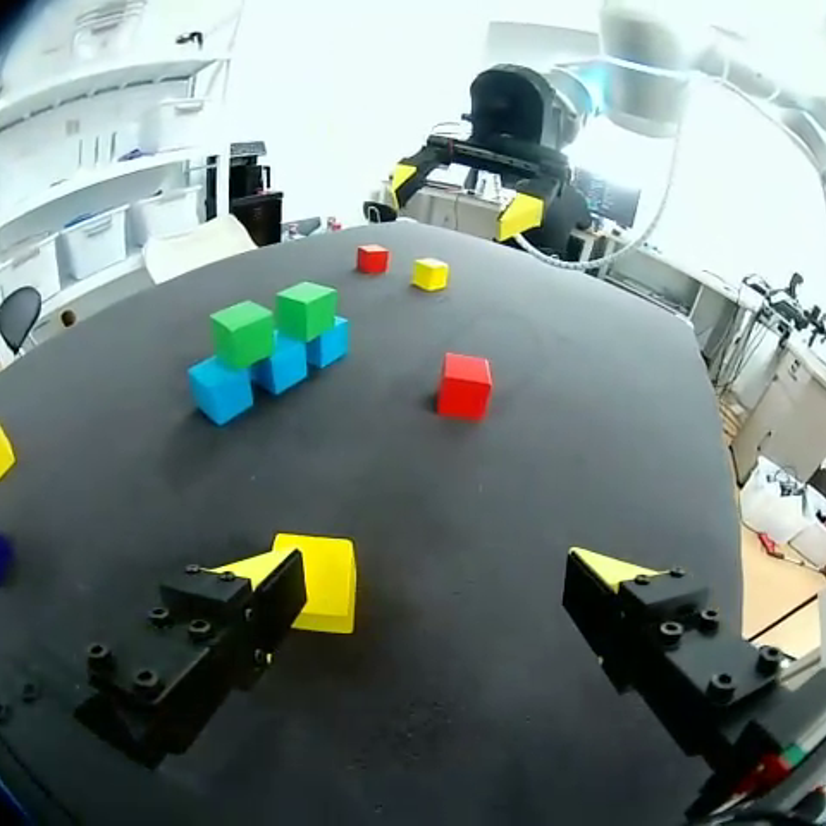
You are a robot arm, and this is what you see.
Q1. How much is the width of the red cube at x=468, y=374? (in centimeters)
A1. 3.1 centimeters

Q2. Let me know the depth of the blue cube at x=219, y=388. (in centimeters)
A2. 18.5 centimeters

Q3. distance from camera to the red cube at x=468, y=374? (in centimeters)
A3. 22.6 centimeters

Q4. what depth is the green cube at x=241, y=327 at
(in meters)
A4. 0.179 meters

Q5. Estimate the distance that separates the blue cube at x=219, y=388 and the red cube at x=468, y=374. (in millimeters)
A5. 153 millimeters

